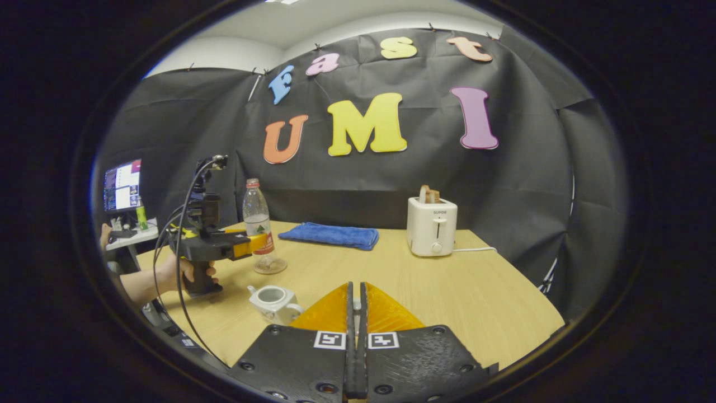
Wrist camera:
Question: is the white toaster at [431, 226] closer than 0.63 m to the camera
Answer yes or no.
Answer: yes

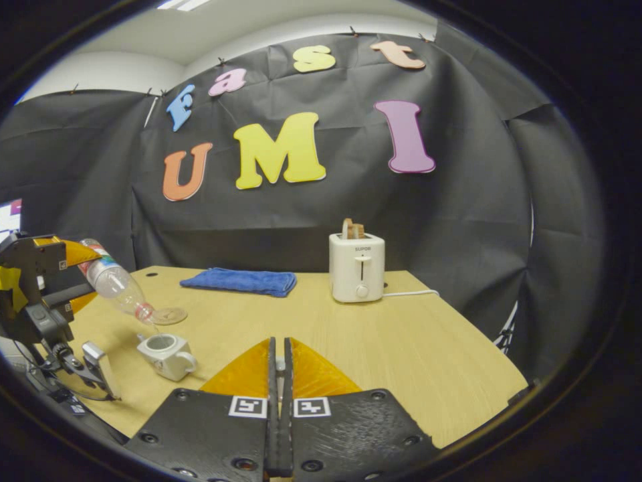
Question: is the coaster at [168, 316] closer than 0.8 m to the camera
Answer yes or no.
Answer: yes

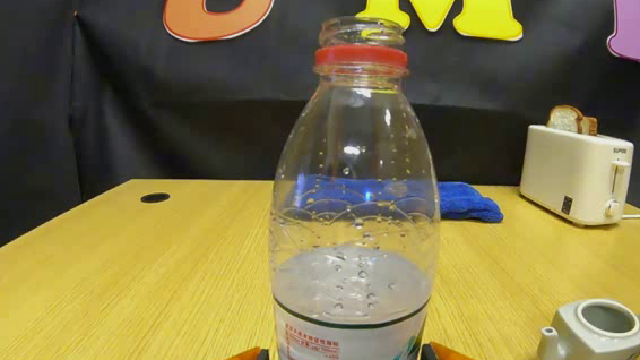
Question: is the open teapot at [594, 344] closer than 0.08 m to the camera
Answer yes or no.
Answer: no

